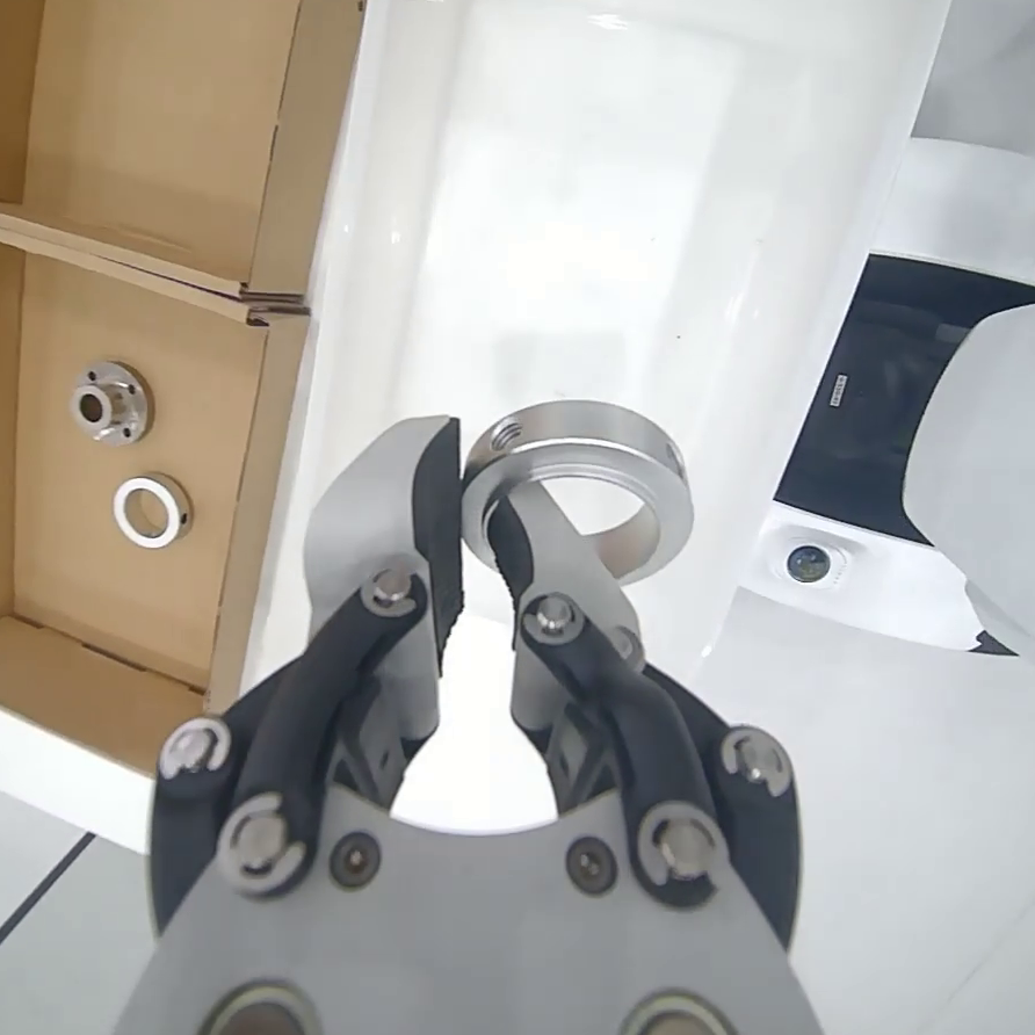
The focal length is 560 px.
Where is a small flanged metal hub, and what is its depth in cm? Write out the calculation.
Location: (111, 404)
Endpoints: (111, 362), (111, 446)
Apparent span = 446 - 362 = 84 px
Actual span ≈ 5.5 cm
Depth = focal length × actual span / apparent span = 560 × 5.5 / 84 = 36.7 cm
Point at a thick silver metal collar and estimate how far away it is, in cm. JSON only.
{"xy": [594, 425], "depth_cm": 11.7}
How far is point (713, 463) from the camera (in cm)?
31.1
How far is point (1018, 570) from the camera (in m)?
0.255
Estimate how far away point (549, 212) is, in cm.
29.4
